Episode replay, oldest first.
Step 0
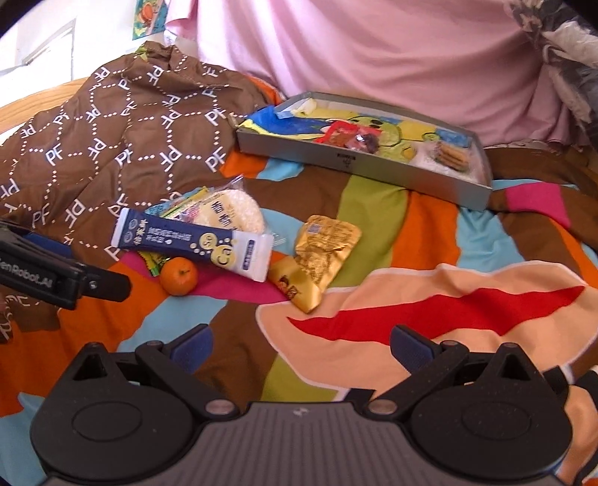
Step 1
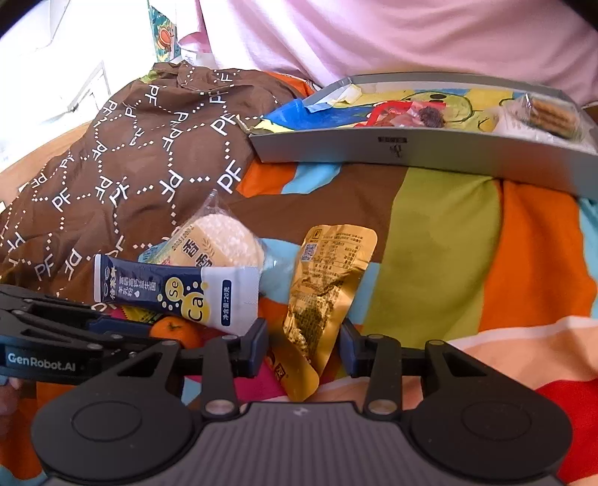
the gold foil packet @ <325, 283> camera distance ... 138mm.
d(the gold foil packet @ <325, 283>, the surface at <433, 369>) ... 75mm.
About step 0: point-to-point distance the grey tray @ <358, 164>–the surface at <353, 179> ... 20mm.
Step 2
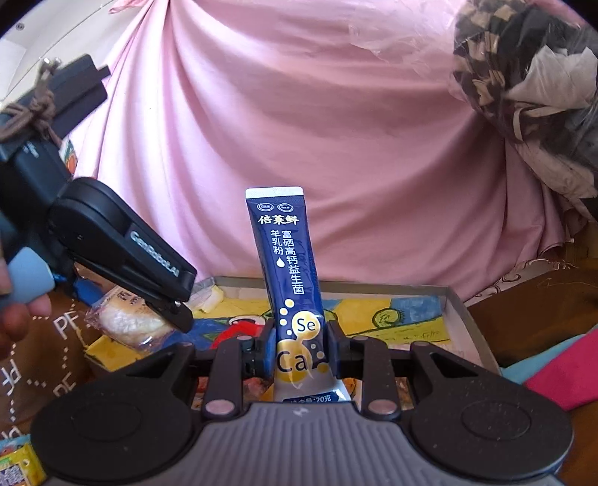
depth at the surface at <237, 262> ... 397mm.
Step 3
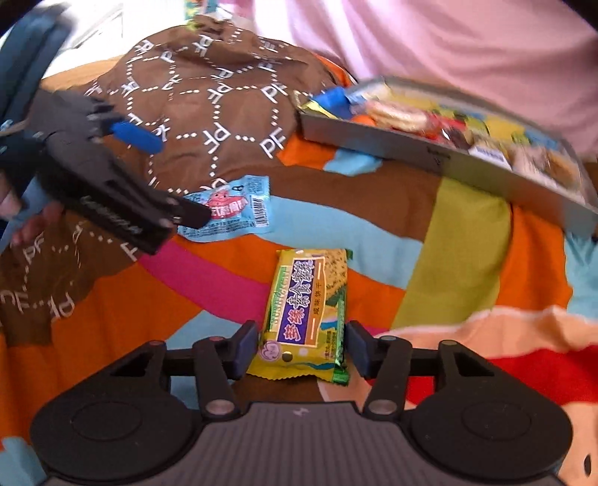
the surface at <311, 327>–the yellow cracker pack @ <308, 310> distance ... 11mm.
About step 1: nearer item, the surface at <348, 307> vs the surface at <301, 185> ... The surface at <348, 307>.
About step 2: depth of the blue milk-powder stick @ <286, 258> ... 154mm.
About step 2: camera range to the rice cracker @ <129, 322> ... 162mm.
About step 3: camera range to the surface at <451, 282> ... 187mm.
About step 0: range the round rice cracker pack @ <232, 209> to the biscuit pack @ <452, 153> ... 263mm.
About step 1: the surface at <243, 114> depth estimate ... 299mm.
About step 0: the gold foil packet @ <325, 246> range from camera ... 275mm.
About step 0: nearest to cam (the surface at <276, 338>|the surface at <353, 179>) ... The surface at <276, 338>.
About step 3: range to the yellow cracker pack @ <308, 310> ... 146mm.
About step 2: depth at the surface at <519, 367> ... 157mm.
